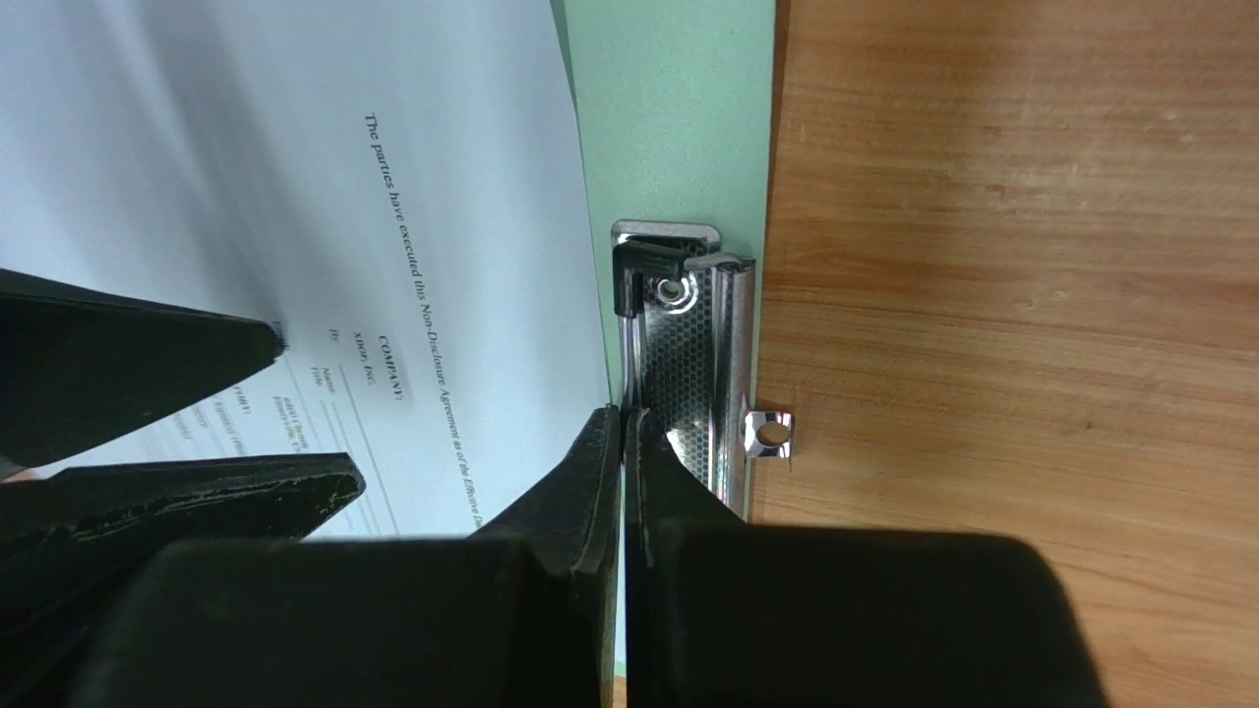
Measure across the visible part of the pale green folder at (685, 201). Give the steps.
True span ≈ 3.6 cm
Opposite edges: (588, 201), (765, 201)
Span in the image = 765 - 588 = 177 px
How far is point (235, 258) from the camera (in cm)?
17.7
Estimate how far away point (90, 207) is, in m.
0.188
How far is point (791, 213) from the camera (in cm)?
11.9
